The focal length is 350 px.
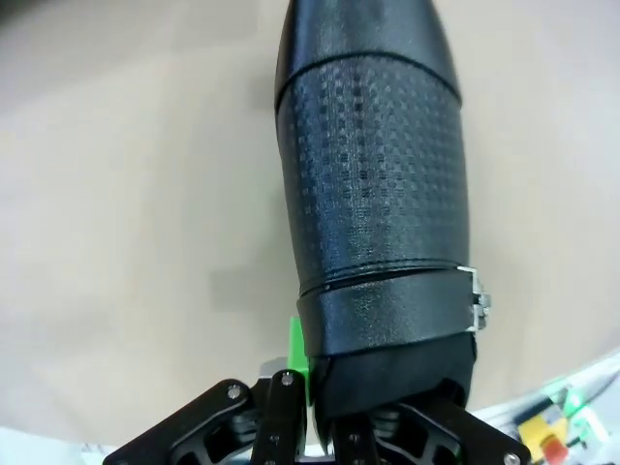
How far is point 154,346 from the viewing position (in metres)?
0.220

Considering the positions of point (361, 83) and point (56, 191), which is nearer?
point (361, 83)

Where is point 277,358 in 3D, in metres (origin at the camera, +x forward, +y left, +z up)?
(0.224, 0.021, -0.079)

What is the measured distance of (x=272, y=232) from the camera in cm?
19.8

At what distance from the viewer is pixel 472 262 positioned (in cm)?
20.7

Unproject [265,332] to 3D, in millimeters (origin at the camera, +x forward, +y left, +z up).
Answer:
(217, 28, -59)

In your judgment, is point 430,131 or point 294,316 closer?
point 430,131

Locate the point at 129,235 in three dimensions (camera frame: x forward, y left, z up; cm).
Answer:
(19.6, 11.0, 0.2)

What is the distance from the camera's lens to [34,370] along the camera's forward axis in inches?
9.01

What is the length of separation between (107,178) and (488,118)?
229 mm

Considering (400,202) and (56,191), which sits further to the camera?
(56,191)

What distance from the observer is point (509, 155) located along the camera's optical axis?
18.7 centimetres

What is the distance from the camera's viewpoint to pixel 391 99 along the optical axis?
0.100 m

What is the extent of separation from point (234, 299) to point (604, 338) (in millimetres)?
330

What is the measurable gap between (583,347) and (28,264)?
461 millimetres

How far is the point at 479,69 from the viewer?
171mm

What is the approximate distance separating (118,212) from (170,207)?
0.115 ft

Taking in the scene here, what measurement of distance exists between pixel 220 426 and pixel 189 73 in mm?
169

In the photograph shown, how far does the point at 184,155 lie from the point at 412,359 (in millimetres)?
156

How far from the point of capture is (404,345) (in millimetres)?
92

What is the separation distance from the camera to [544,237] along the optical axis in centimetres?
20.4
